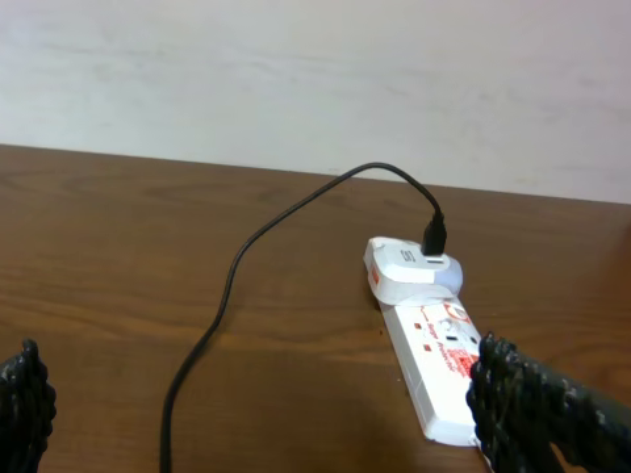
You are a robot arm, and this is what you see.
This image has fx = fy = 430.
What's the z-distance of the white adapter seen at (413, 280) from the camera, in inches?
13.0 inches
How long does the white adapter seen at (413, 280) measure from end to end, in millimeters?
157 millimeters
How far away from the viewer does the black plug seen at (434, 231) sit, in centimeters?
33.9 centimeters
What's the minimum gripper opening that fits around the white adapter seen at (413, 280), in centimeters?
6.3 centimeters
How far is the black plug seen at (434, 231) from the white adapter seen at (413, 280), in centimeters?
4.3 centimeters
